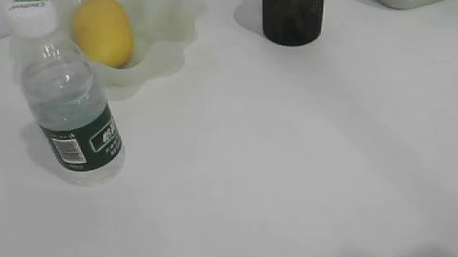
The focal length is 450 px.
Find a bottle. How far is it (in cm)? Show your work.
Position in the image: (64, 93)
Endpoints: (28, 105), (95, 74)
Apparent size = √((95 − 28)² + (105 − 74)²) = 74 px
True size ≈ 5.7 cm
Distance from the camera = focal length × true size ÷ apparent size = 450 × 5.7 ÷ 74 = 34.7 cm
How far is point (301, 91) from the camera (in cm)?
52.5
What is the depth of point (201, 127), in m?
0.49
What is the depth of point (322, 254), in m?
0.39
